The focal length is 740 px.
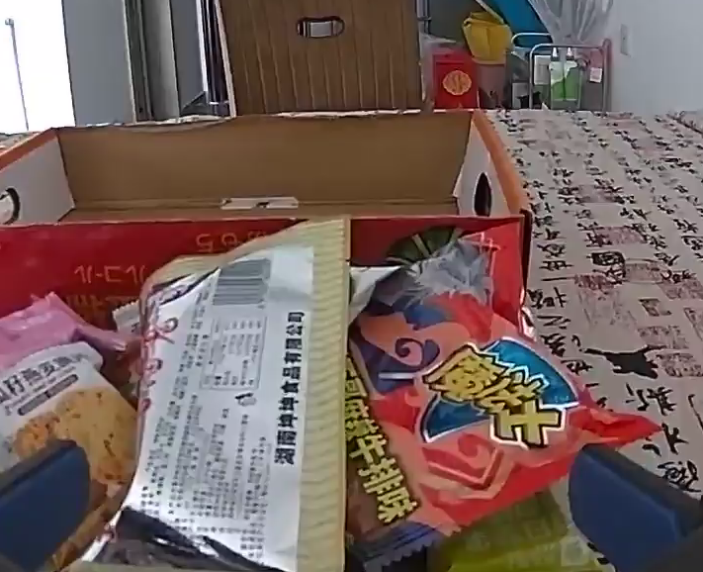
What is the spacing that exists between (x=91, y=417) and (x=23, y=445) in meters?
0.026

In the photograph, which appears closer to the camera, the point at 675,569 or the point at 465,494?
the point at 675,569

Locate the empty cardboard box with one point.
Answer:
[212,244]

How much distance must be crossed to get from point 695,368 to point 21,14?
3004 millimetres

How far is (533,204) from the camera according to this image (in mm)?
539

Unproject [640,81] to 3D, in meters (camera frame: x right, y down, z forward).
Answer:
(0.793, -0.555, 1.855)

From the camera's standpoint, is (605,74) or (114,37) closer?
(605,74)

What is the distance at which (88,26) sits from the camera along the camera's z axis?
294.2cm

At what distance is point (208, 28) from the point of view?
4.672m

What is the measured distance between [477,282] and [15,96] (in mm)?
3007

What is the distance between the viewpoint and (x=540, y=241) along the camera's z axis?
0.471 m

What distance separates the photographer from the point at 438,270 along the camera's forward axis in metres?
0.282

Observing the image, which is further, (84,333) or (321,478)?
(84,333)

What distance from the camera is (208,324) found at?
0.256 metres

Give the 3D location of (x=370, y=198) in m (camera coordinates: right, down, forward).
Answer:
(0.014, -0.064, 0.541)

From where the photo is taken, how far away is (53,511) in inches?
4.26

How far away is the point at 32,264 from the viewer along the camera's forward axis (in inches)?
13.05

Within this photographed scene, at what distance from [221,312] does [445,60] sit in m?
2.037
